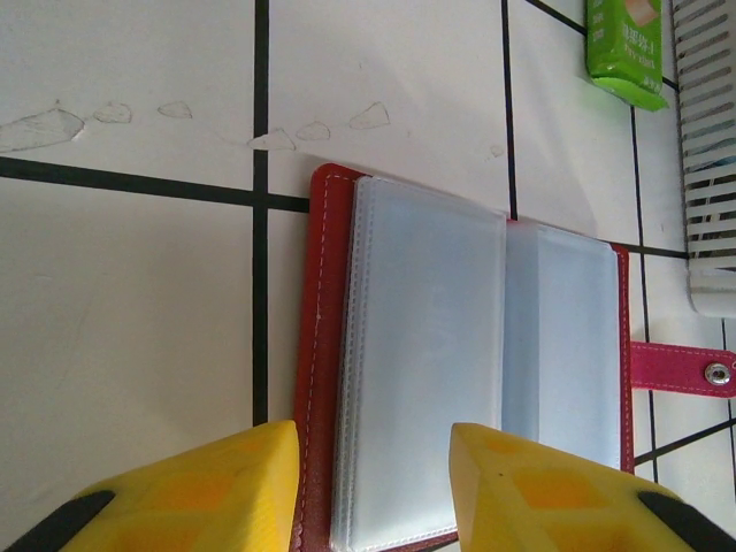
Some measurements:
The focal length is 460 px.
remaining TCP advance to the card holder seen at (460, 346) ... 4.0cm
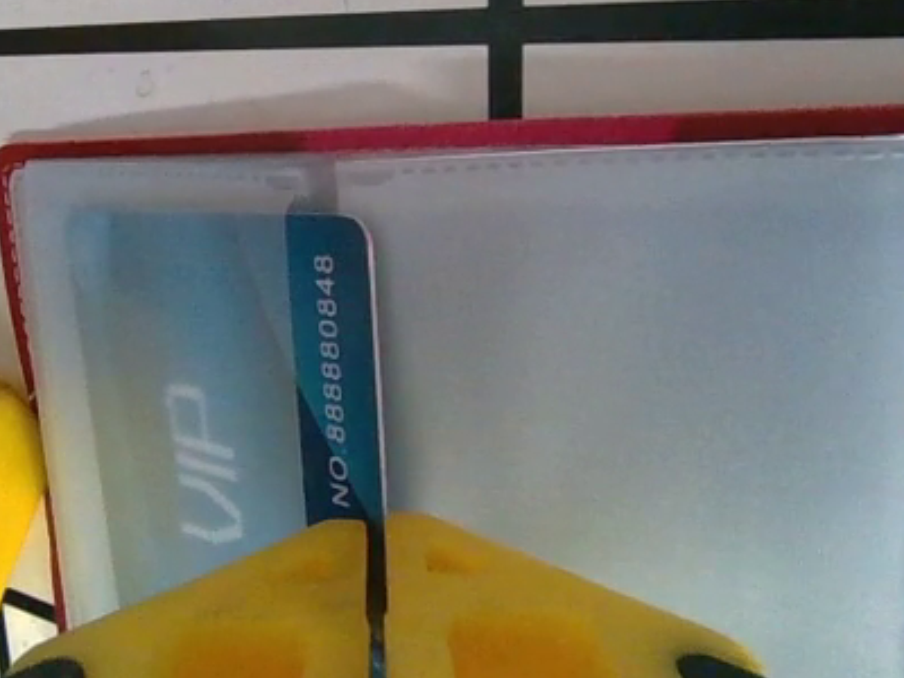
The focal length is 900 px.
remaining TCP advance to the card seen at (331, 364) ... 1.7cm
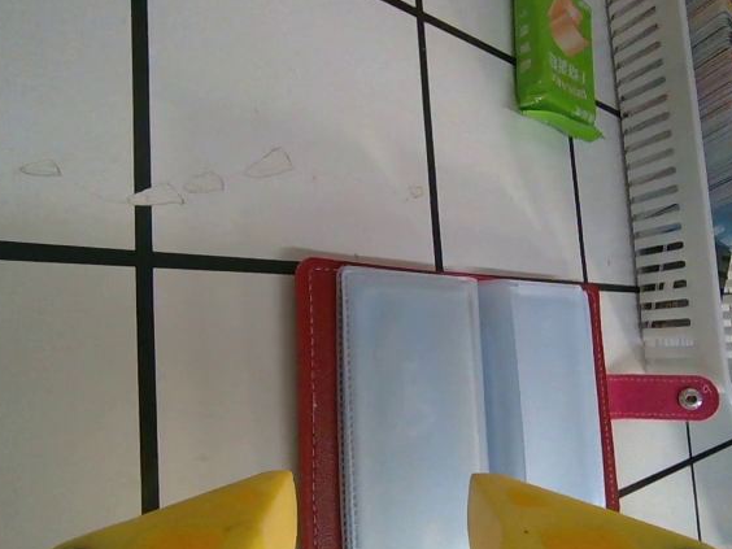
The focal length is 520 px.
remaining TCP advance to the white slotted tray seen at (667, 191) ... 19.0cm
